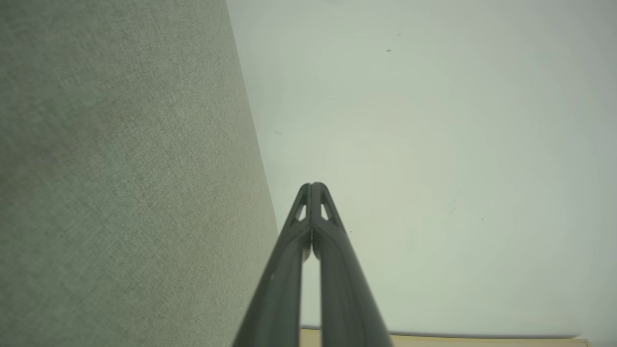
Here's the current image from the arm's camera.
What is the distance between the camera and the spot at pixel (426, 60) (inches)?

15.8 in

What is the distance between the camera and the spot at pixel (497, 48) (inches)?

14.5 in

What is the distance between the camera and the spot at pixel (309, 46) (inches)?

15.9 in

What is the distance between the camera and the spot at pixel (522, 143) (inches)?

17.2 in

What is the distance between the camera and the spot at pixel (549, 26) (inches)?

13.4 in

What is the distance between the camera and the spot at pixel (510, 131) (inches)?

16.8 in

